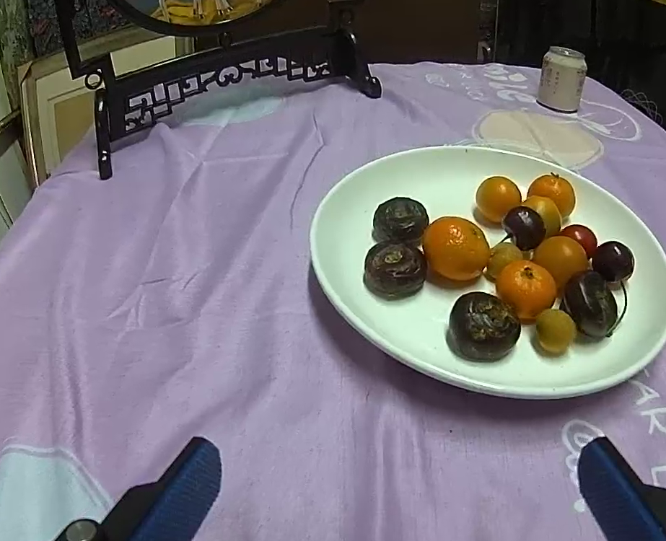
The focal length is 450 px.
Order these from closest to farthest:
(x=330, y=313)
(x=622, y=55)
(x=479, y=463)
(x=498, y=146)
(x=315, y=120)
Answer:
(x=479, y=463)
(x=330, y=313)
(x=498, y=146)
(x=315, y=120)
(x=622, y=55)

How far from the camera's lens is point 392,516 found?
7.01 inches

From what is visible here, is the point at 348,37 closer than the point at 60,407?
No

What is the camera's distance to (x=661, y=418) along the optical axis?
0.195 metres

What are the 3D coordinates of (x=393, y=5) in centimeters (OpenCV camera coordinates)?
(14.3, -76.1, 109.7)

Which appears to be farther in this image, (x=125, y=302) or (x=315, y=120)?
(x=315, y=120)

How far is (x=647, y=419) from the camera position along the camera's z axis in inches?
7.76

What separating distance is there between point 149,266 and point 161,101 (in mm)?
316

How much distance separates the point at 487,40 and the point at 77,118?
1.279 metres

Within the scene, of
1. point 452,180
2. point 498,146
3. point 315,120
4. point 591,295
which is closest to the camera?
point 591,295

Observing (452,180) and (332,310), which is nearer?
(332,310)

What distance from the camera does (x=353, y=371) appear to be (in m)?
0.245

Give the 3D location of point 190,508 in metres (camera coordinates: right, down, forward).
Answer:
(-0.036, 0.056, 0.092)

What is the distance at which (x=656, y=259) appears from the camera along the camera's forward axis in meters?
0.260

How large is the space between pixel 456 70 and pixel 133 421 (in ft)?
2.310

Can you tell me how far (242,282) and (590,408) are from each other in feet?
0.776

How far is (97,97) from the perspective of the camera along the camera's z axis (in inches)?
18.61

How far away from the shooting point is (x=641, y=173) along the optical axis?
40.2 cm

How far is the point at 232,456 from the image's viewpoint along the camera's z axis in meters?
0.207

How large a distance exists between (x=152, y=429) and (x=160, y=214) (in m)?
0.223

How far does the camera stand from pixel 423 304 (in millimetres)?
273

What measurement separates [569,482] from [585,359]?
0.259ft

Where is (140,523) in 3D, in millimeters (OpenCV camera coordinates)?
(-41, 49, 72)
